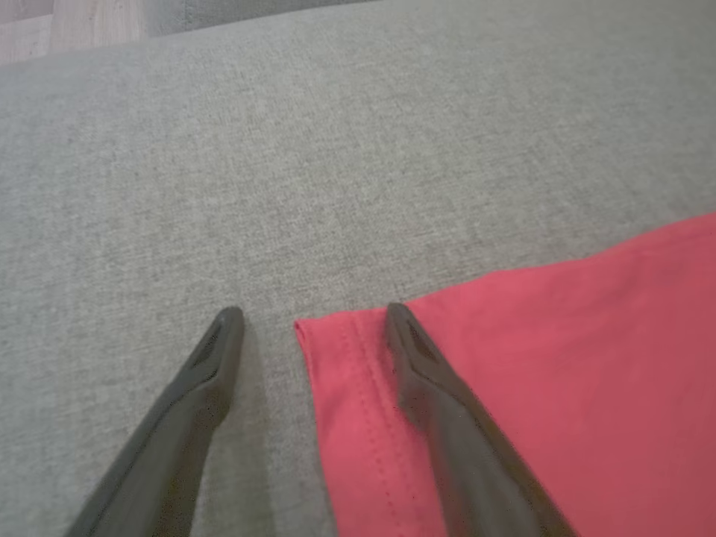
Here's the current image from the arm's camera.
Ranking the spot at pixel (163,297) and the spot at pixel (670,53) by distance from the camera, which comes out farther? -> The spot at pixel (670,53) is further away.
Now find how far the spot at pixel (654,501) is from the spot at pixel (278,239). Give it in centimeters. -> It's about 11.5 centimeters.
Can you tell how much farther the camera is from the spot at pixel (278,239) than from the spot at pixel (216,347), in centimeters? -> Something like 2.9 centimeters.
Determine the distance from the spot at pixel (216,347) to the spot at pixel (163,297). Give it in centimeters. -> The distance is about 3.1 centimeters.
